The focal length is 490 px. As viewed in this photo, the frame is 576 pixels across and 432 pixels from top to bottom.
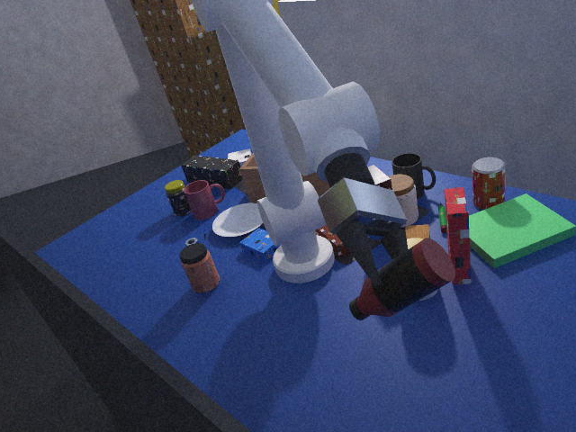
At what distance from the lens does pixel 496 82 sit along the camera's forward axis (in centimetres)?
148.4

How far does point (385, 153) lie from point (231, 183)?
0.716 meters

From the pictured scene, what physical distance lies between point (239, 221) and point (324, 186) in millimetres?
260

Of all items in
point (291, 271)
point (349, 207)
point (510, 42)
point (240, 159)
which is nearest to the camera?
point (349, 207)

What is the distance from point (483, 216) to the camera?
44.37 inches

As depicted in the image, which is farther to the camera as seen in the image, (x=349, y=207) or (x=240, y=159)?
(x=240, y=159)

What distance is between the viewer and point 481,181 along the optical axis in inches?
44.94

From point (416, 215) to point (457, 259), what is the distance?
0.244 m

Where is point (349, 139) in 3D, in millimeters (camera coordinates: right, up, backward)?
(87, 108, -694)

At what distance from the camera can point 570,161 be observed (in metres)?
1.453

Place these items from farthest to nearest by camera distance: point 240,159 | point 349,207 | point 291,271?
1. point 240,159
2. point 291,271
3. point 349,207

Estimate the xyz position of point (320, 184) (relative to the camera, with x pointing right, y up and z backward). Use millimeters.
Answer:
(89, 84, -1332)

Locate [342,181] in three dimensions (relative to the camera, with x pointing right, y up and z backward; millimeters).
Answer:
(72, 46, -645)

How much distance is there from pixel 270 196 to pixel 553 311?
0.588 meters

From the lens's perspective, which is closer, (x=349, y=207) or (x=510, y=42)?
(x=349, y=207)

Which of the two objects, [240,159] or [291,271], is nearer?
[291,271]

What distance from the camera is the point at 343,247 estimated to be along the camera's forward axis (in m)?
1.158

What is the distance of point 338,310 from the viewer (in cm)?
102.7

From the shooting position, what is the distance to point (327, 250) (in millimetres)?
1141

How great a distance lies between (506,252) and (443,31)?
2.698ft

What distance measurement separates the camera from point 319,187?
134.0 centimetres

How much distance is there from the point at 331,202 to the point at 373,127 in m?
0.144

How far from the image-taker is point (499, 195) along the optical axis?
1.155m
